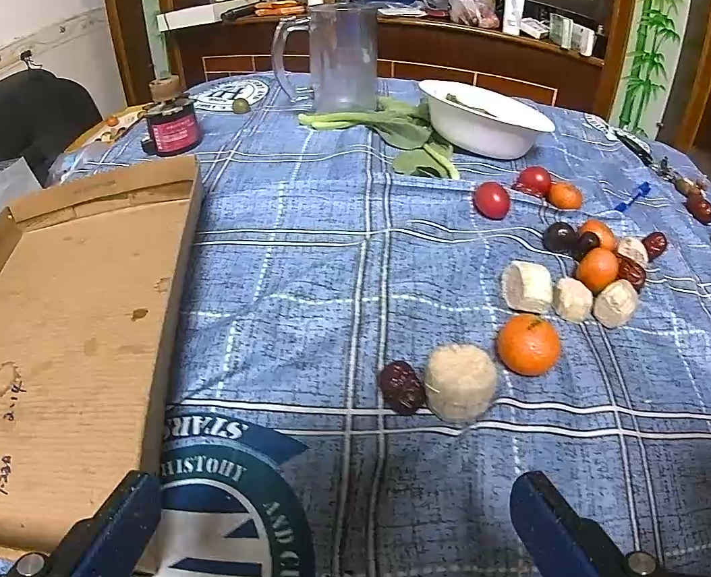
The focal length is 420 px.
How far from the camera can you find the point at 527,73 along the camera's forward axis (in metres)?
0.833

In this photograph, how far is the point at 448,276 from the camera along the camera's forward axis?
25.7 cm

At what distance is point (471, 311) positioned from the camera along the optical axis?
247 millimetres

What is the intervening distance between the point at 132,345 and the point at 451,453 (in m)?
0.185

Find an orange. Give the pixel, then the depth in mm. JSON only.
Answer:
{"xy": [529, 344], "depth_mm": 202}

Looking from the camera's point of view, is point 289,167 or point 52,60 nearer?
point 289,167

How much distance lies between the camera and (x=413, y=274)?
0.844ft

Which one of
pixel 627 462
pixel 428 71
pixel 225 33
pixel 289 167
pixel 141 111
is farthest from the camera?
pixel 141 111

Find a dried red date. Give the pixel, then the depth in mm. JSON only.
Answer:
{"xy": [402, 386], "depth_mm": 193}

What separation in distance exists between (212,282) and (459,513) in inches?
8.07

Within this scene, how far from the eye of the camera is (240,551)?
14.0 cm

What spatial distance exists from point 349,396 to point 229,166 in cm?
28.0

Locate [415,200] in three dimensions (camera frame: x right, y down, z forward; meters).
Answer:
(0.048, -0.072, 0.330)

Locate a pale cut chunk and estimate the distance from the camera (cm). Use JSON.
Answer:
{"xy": [459, 381], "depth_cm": 17.8}

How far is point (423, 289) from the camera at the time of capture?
0.248 m

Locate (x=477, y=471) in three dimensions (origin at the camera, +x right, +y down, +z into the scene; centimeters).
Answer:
(5.7, 8.2, 17.0)

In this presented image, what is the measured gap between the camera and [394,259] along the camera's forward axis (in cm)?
27.2

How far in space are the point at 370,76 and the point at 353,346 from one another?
36.1cm

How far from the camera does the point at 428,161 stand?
0.391m

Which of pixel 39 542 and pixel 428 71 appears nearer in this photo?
pixel 39 542
